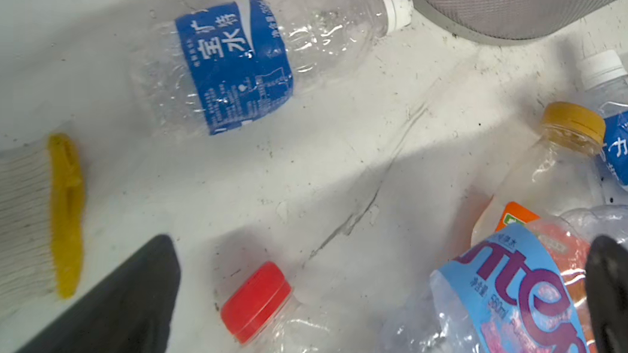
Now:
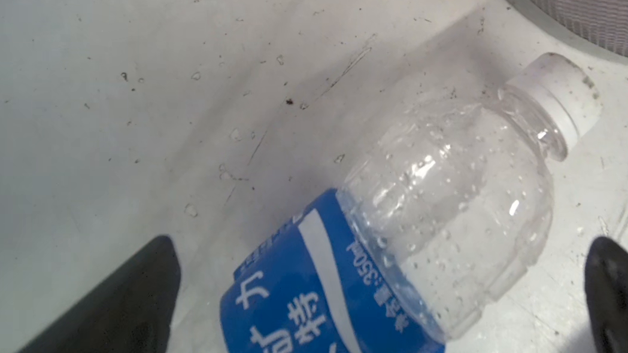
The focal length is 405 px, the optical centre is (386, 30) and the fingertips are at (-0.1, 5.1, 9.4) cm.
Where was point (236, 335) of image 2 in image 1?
[183, 25]
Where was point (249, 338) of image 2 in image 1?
[190, 25]
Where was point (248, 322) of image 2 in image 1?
[192, 20]
